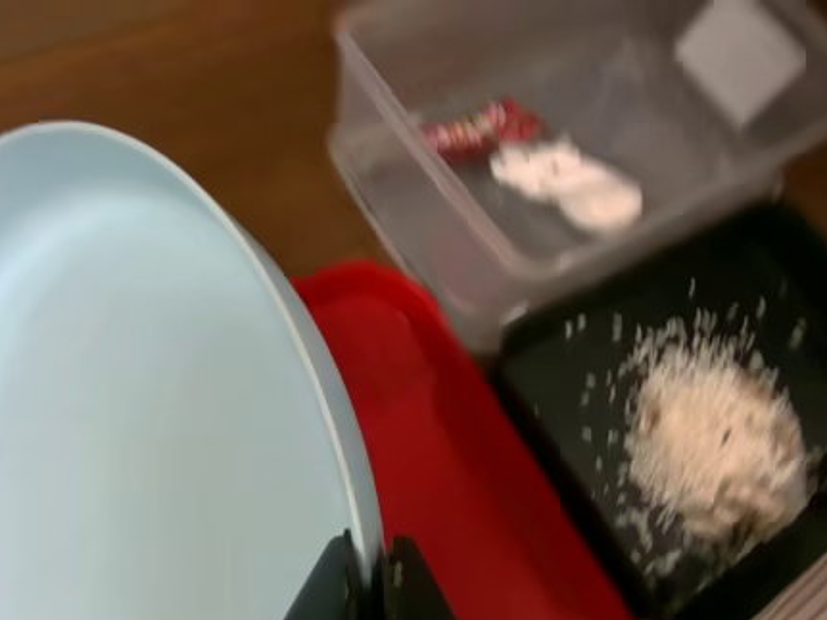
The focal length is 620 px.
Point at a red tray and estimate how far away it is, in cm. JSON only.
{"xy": [463, 488], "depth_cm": 33.9}
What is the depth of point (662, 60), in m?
0.495
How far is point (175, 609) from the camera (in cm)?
14.4
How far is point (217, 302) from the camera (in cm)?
13.5
